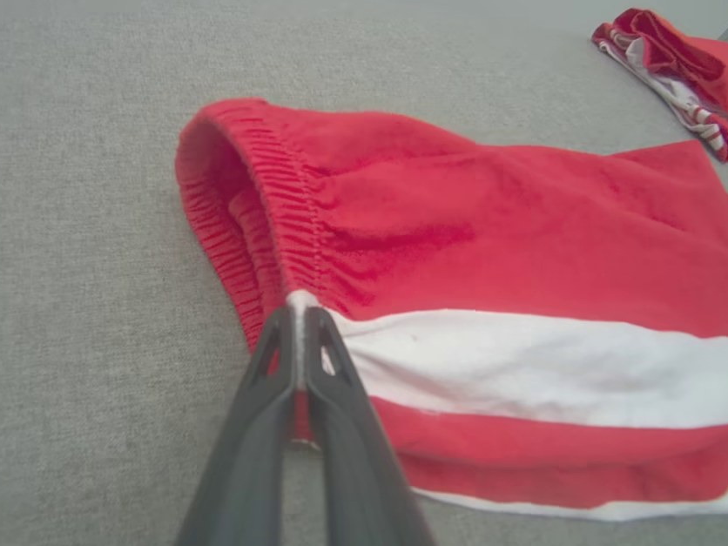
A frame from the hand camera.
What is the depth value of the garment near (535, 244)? 6.6 in
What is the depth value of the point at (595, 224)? 7.1 in
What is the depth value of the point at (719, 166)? 13.7 in
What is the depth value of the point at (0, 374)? 4.5 in
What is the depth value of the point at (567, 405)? 5.5 in
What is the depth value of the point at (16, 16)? 8.1 in
